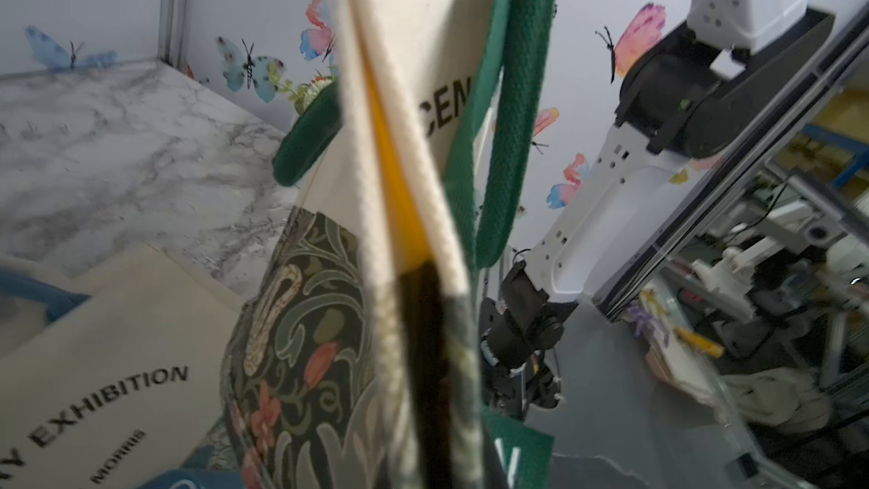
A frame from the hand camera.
Query: how far is the hand from the canvas bag at (5, 466) at the finger tips
(Unit: inches)
Result: 12.9 inches
